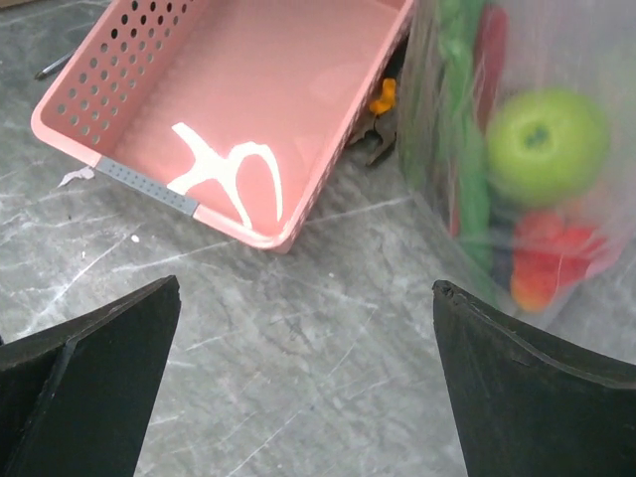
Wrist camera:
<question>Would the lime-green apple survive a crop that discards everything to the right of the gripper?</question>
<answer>no</answer>
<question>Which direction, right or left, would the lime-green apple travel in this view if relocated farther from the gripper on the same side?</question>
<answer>right</answer>
